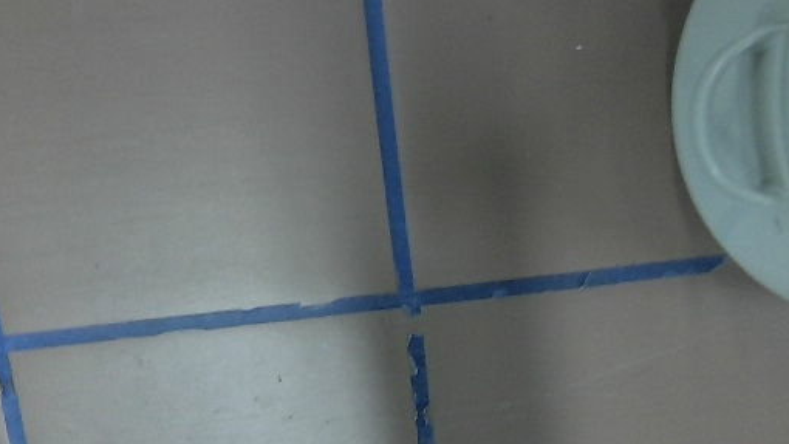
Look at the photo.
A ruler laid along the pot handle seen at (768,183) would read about 7 cm.
